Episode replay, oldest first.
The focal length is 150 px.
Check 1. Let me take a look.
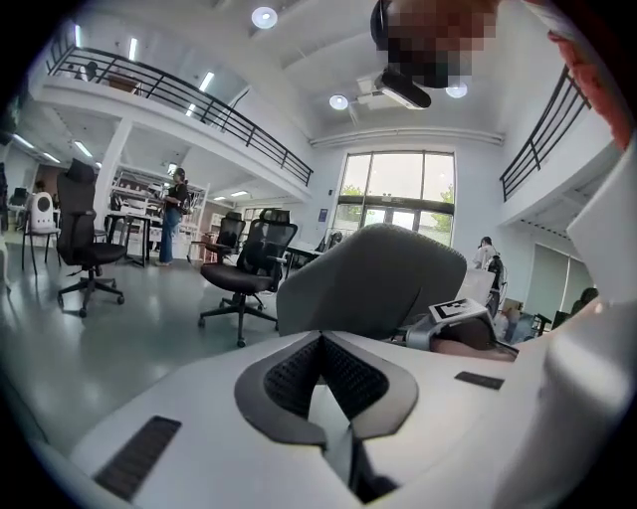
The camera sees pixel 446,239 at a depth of 11.2 ft.
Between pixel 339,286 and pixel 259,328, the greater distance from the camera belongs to pixel 259,328.
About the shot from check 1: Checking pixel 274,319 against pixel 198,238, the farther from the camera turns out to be pixel 198,238.
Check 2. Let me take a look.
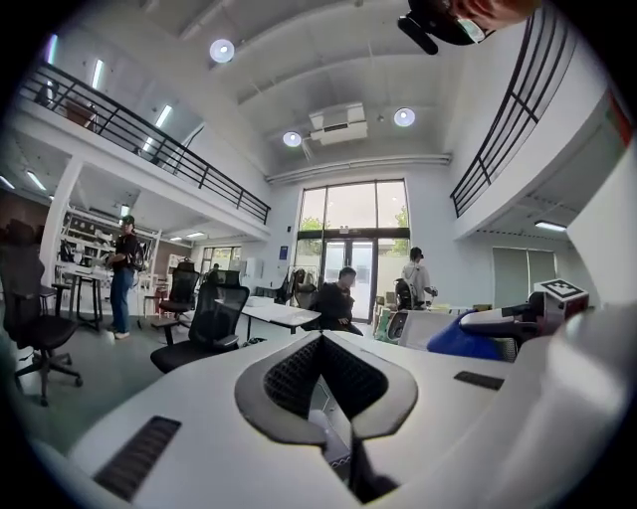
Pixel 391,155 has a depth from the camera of 12.8 ft.
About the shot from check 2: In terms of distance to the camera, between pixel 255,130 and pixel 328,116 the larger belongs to pixel 255,130.
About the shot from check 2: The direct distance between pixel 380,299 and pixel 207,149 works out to 20.5 ft.
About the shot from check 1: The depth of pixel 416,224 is 12.6 ft.
